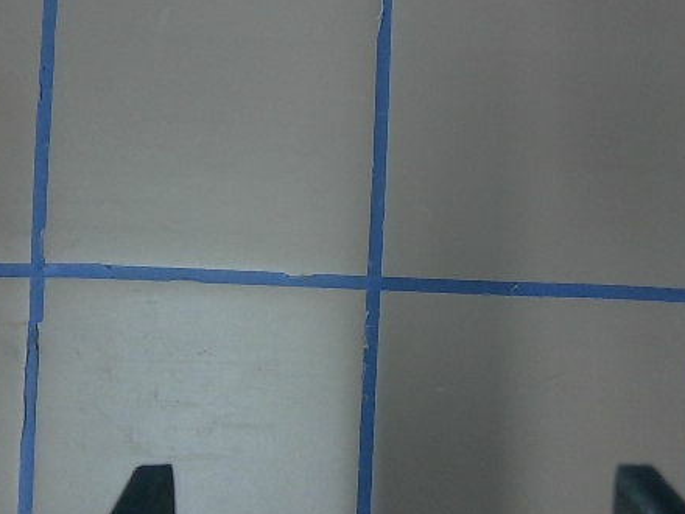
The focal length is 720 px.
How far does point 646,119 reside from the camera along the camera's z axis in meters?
0.509

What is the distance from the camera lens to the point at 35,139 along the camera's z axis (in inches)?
19.67

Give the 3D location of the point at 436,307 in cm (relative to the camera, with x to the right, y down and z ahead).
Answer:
(6.6, 3.5, 51.1)

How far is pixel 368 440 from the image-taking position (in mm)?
514

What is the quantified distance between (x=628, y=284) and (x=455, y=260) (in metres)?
0.124

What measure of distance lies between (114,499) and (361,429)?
0.180m

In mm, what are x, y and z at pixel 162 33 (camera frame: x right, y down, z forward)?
(-127, -157, 499)

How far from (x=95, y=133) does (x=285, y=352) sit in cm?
20.4

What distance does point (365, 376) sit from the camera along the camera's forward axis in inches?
20.14

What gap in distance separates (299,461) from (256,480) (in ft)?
0.109

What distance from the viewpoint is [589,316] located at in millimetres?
514

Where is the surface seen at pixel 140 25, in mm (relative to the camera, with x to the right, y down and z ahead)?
(-142, -163, 498)

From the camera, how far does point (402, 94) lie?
19.85 inches

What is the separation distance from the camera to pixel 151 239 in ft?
1.656

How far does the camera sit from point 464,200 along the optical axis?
0.508 metres

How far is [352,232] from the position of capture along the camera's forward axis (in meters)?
0.508

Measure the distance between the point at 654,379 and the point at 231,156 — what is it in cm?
33.8

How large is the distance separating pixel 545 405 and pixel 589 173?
167 millimetres
